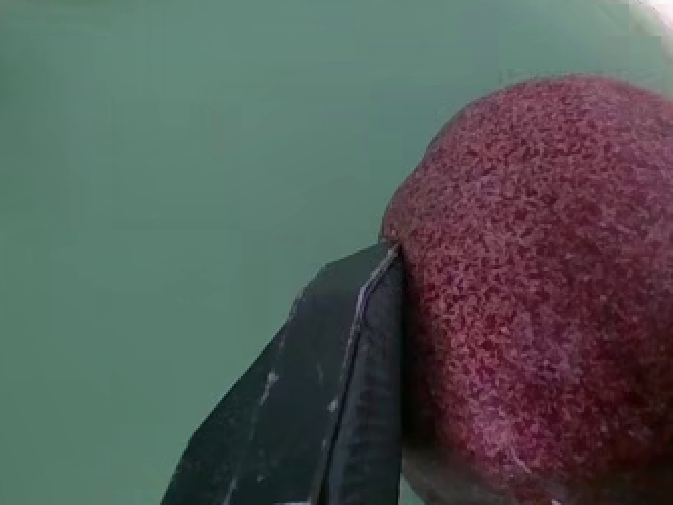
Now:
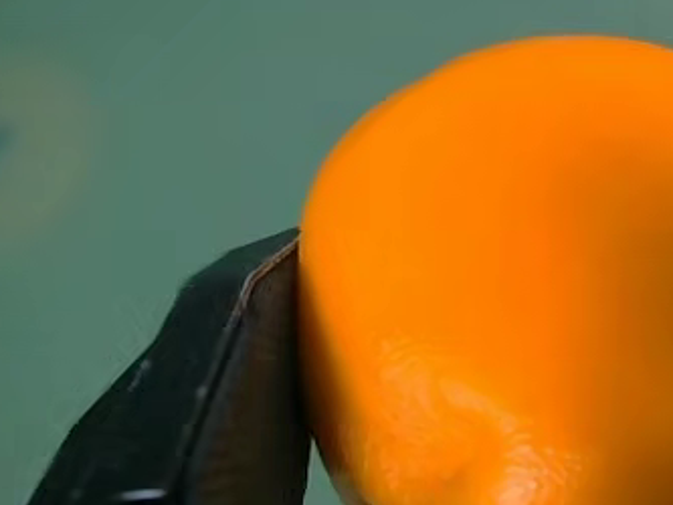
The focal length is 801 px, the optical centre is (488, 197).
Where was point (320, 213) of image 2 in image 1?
moved
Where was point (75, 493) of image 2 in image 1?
on the gripper
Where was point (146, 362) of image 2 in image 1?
on the gripper
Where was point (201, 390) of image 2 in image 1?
on the gripper
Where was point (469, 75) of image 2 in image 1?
moved
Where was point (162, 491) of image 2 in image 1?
on the gripper
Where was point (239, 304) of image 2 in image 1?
on the gripper
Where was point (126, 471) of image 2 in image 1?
on the gripper
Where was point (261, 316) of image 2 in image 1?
on the gripper
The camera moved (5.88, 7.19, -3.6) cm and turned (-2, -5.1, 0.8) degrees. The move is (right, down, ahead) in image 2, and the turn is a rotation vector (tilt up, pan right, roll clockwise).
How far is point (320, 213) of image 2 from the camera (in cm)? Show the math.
In image 1: it moved, so can't triangulate
Depth ≈ 8.1 cm
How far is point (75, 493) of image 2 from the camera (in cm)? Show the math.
In image 1: it moves with the camera, so can't triangulate
Depth ≈ 5.8 cm
